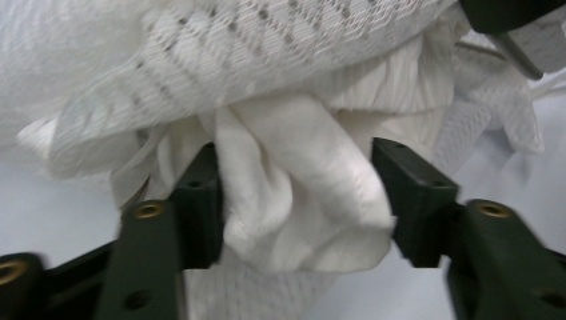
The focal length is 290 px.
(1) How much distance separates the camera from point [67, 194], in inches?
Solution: about 6.3 in
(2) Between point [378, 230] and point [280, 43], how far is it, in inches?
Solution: about 2.3 in
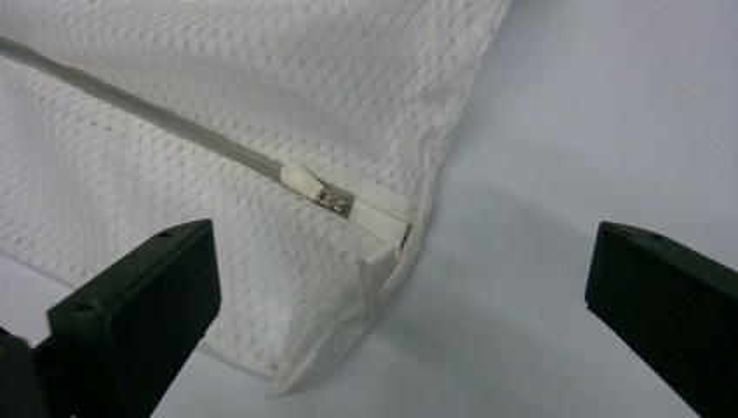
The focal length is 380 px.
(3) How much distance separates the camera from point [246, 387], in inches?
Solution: about 6.0 in
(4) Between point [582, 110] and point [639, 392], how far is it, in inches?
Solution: about 4.6 in
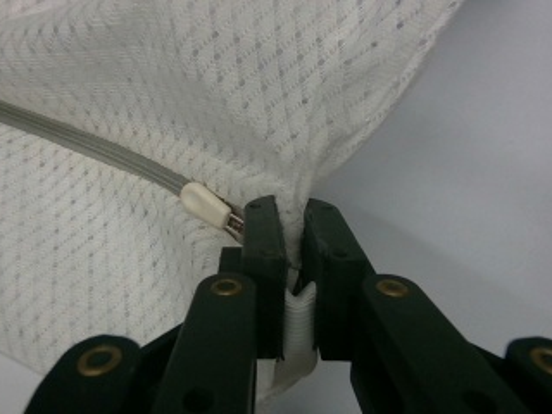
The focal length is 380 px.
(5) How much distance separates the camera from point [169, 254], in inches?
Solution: about 5.1 in
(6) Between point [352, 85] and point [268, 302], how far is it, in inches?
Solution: about 2.2 in
